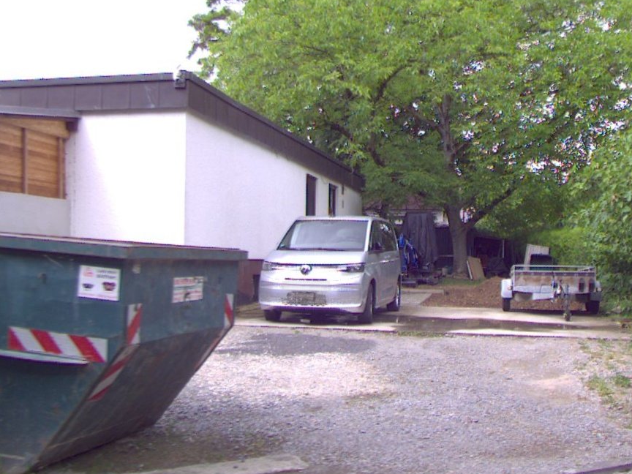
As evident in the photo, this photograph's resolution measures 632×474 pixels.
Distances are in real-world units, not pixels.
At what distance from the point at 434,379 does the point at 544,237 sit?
56.2ft

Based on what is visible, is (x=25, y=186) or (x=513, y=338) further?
(x=25, y=186)

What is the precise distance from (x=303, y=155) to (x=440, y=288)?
5377mm

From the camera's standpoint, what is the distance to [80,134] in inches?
493

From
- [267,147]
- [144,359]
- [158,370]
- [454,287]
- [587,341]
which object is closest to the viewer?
[144,359]

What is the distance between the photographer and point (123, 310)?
459 cm

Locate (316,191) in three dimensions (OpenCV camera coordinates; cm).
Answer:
(4, -122, 2027)

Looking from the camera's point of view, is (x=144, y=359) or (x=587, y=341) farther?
(x=587, y=341)

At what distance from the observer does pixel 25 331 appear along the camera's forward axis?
462 cm

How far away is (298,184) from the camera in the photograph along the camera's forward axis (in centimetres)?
1860

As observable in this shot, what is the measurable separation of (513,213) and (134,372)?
989 inches

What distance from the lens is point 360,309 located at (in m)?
12.1

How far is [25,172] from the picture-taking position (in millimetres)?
11754

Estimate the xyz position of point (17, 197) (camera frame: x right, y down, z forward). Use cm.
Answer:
(-459, -58, 1145)

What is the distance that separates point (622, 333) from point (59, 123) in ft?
31.4

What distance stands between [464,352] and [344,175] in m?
14.4

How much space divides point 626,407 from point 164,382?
4217 millimetres

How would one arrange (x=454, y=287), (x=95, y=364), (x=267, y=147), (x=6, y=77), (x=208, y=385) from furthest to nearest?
(x=454, y=287) → (x=267, y=147) → (x=6, y=77) → (x=208, y=385) → (x=95, y=364)

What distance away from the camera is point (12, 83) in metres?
12.8

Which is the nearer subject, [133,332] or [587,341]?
[133,332]

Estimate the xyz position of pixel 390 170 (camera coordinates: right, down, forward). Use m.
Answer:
(2.59, -2.21, 24.88)

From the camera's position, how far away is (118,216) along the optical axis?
12.3 metres

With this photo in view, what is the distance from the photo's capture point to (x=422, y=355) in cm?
925
